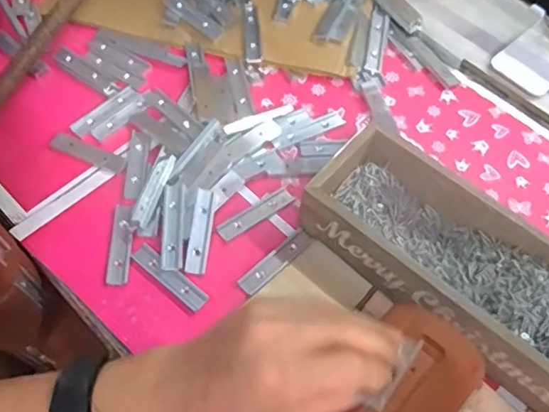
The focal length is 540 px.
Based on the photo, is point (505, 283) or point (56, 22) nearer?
point (505, 283)

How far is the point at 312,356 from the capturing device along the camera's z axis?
0.264 metres

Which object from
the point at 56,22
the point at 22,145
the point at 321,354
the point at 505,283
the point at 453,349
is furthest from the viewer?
the point at 56,22

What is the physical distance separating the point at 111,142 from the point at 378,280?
293mm

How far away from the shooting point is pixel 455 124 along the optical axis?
0.575m

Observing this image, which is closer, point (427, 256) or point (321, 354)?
point (321, 354)

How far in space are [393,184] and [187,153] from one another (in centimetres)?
19.4

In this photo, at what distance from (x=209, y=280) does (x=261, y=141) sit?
15.3 centimetres

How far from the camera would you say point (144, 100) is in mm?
562

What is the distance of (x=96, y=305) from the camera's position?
0.448m

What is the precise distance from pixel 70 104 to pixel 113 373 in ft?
1.099

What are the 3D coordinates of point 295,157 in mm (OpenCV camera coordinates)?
(20, -47, 537)

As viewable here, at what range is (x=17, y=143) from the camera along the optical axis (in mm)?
523

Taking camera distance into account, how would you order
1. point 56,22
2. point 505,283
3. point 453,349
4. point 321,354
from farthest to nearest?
point 56,22 > point 505,283 > point 453,349 > point 321,354

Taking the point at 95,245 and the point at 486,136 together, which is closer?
the point at 95,245

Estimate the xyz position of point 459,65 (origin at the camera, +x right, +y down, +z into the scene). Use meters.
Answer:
(0.202, -0.153, 0.611)

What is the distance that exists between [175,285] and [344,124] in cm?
24.6

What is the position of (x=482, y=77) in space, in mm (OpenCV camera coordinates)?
(225, -138, 604)

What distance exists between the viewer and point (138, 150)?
0.532m

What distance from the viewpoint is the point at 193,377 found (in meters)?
0.289

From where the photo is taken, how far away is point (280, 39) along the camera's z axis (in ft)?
1.999

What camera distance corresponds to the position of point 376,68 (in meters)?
0.600

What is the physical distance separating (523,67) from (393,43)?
14.0 cm
